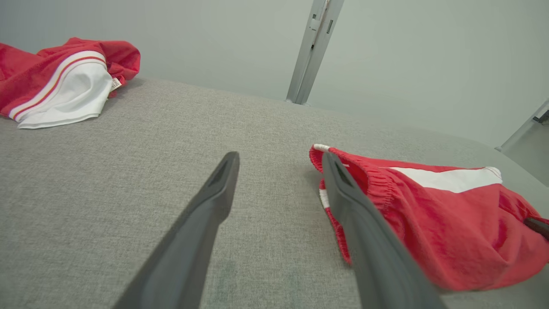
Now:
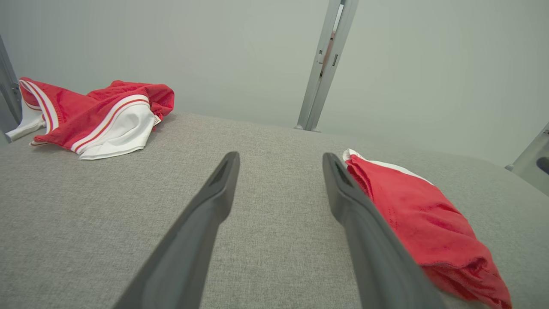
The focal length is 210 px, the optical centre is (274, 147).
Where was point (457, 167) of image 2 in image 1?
[452, 147]
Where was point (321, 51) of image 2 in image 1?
[314, 16]
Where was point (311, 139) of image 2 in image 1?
[299, 112]
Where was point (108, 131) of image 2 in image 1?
[54, 95]
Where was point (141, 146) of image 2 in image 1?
[95, 114]
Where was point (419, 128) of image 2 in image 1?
[412, 106]
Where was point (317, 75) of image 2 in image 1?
[310, 44]
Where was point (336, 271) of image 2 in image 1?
[320, 262]
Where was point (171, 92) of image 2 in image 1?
[136, 51]
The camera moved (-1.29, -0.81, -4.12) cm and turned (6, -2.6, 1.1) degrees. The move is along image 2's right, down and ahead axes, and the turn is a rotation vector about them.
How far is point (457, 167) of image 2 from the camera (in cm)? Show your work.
Match in image 1: (452, 147)
Lens distortion: too large to triangulate
Depth by eye ≈ 45.1 cm
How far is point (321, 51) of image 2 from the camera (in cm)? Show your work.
Match in image 1: (314, 16)
Lens distortion: small
Without the rotation = (314, 16) rotated by (-6, 2.6, -1.1) degrees = (319, 43)
Parallax in y = 43 - 51 = -8 px, too small to triangulate
Depth by eye ≈ 64.4 cm
